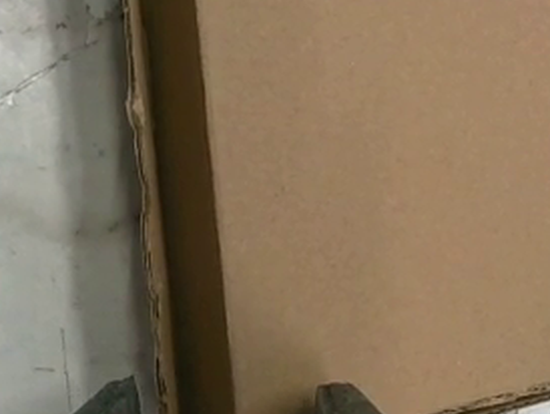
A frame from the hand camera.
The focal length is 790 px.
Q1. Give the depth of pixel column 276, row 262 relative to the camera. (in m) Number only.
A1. 0.149

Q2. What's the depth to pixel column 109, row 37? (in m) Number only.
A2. 0.168

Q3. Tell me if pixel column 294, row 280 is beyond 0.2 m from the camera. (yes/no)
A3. No.

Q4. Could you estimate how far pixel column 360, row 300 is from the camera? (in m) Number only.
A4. 0.157

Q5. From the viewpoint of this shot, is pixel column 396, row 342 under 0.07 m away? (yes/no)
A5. No.

